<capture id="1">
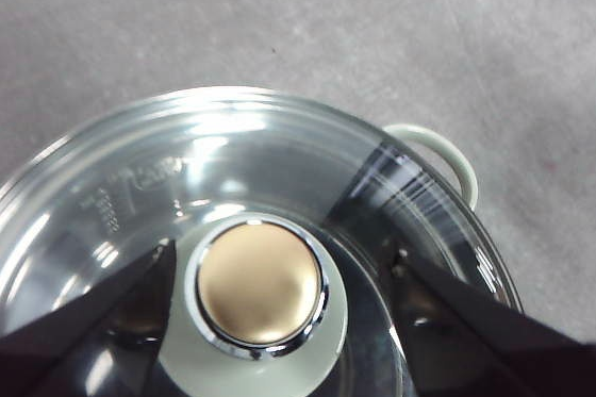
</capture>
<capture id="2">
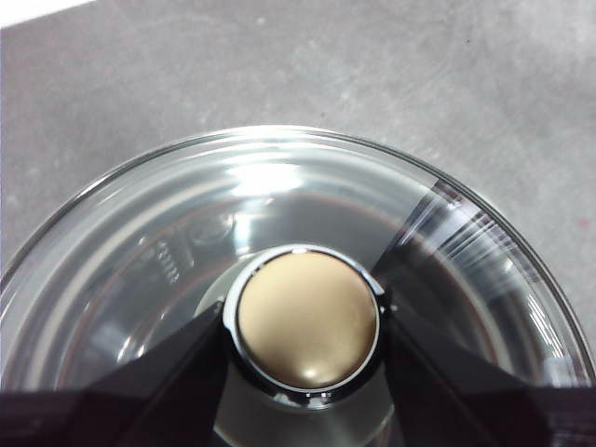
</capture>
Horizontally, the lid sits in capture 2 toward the left.
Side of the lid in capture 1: left.
